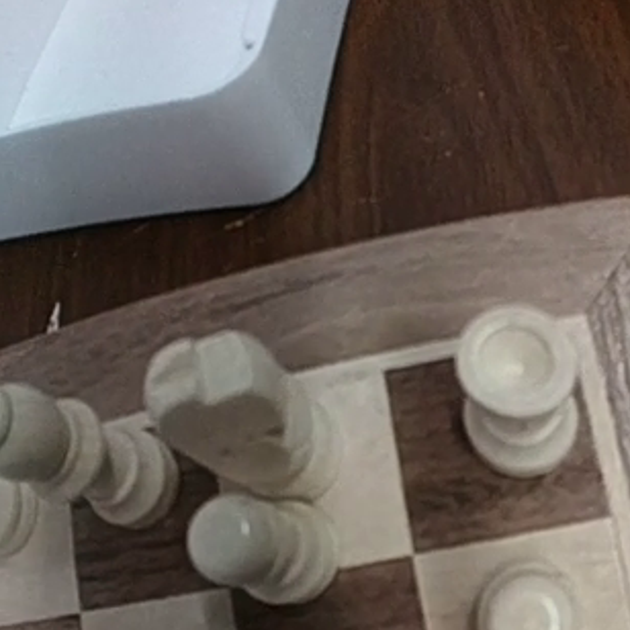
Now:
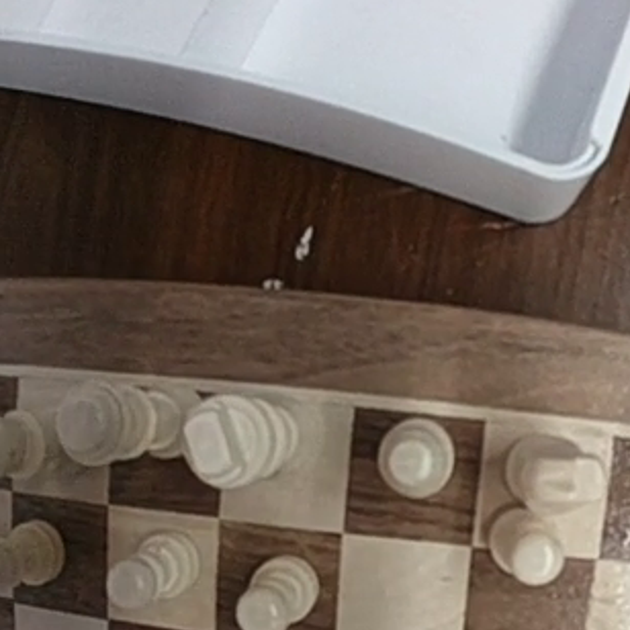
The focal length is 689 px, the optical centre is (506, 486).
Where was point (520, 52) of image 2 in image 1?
[234, 55]
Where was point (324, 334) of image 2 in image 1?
[31, 379]
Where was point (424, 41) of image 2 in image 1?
[141, 88]
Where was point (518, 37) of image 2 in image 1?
[230, 44]
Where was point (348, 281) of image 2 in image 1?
hidden
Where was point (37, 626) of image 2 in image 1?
out of view
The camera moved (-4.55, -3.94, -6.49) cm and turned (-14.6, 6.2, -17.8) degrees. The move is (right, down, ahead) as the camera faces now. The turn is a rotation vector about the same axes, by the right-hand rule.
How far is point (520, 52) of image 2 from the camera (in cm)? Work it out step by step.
In image 1: (234, 55)
Lens distortion: too large to triangulate
Depth ≈ 17.0 cm
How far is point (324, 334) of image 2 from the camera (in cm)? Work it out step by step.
In image 1: (31, 379)
Lens distortion: too large to triangulate
Depth ≈ 15.3 cm
